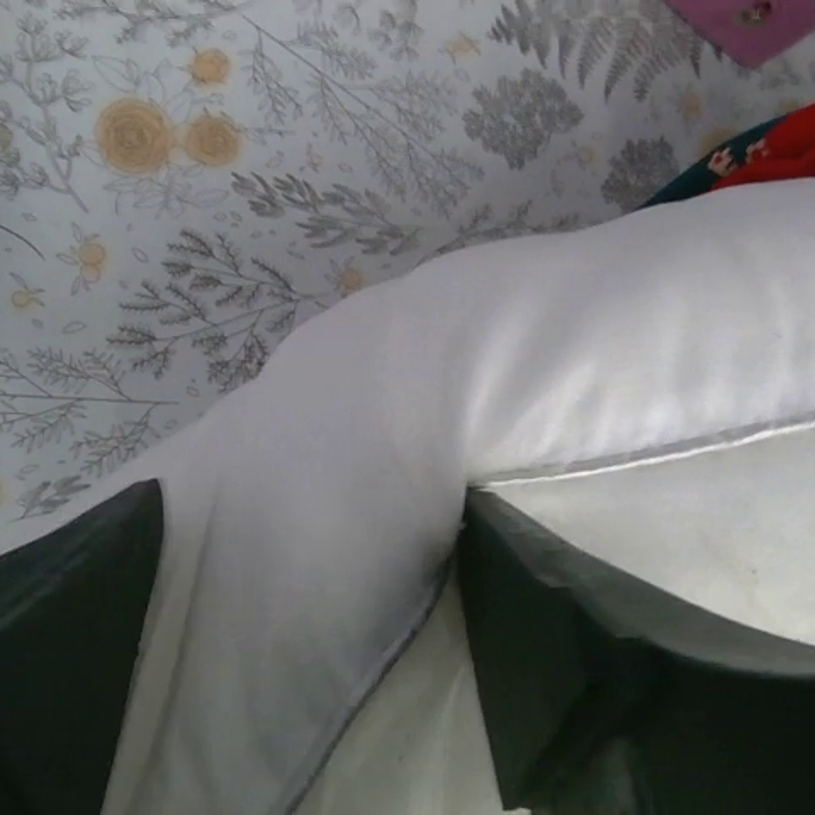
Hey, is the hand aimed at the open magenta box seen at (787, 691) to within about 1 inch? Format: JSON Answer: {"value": null}
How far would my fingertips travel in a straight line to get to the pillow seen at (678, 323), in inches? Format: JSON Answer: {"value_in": 3.6}
